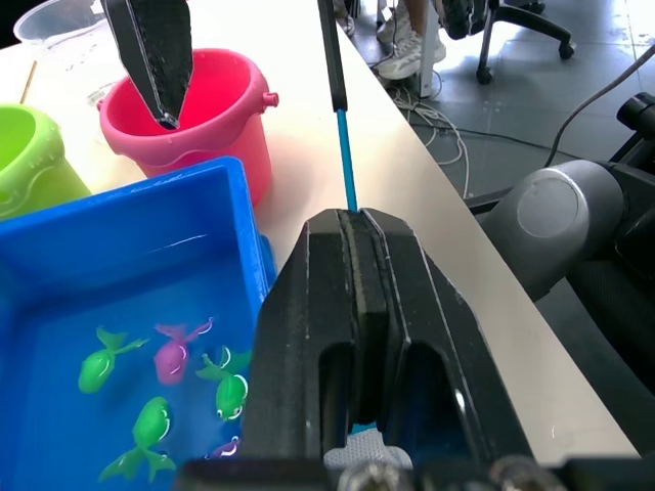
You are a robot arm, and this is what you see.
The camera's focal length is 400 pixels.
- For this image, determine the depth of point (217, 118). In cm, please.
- 24.1 cm
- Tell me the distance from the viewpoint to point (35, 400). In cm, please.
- 22.8 cm
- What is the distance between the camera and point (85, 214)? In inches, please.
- 9.0 in
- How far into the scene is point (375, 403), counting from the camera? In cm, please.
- 6.4 cm
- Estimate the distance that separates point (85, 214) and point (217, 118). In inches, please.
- 3.7 in
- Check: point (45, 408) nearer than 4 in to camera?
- nope
